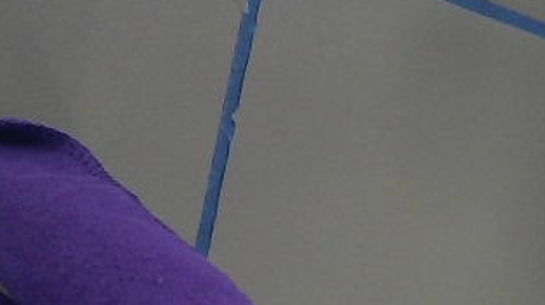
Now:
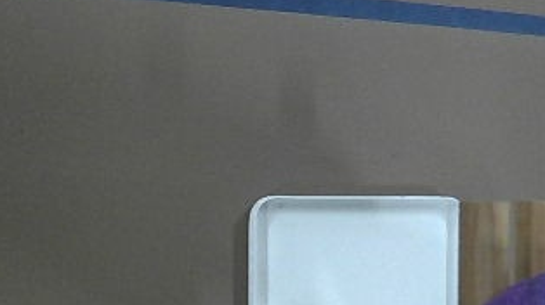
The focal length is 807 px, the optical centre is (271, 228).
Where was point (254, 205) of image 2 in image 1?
out of view
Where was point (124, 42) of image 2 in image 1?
out of view
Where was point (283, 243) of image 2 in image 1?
out of view
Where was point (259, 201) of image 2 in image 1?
out of view
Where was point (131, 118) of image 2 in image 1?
out of view
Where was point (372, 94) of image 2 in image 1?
out of view
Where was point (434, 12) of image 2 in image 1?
out of view
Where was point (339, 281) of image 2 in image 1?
out of view
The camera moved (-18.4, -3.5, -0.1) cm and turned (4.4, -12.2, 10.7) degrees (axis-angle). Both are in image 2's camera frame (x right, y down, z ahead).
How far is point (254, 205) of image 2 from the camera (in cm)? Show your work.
Same point in image 1: out of view, so can't triangulate
Depth by eye ≈ 35.9 cm
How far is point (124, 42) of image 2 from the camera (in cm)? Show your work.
Same point in image 1: out of view, so can't triangulate
Depth by eye ≈ 34.1 cm
